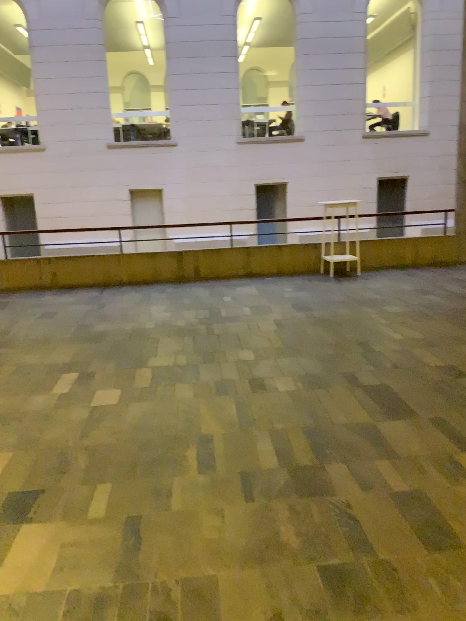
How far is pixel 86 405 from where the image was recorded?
12.3 feet

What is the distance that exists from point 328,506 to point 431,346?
2741 mm

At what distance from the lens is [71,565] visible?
215 cm

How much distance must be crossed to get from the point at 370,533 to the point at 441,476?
64 cm

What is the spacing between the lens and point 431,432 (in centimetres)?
315

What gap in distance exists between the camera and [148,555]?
86.5 inches

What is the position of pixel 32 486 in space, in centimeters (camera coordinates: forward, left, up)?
(275, 105, -92)

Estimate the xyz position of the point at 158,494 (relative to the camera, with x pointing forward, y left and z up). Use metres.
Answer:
(2.64, 0.38, -0.92)

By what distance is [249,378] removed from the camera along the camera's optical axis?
4.17m

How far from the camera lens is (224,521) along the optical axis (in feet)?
7.89

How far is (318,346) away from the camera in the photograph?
16.0 feet

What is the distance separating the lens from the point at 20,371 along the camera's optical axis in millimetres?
4503

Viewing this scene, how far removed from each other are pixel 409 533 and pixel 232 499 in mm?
822

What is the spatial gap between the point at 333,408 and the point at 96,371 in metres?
2.05

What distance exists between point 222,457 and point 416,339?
110 inches

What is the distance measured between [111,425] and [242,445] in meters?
0.91

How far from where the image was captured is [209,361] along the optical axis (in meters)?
4.59

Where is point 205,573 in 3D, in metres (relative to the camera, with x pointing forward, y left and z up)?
(2.08, 0.11, -1.04)
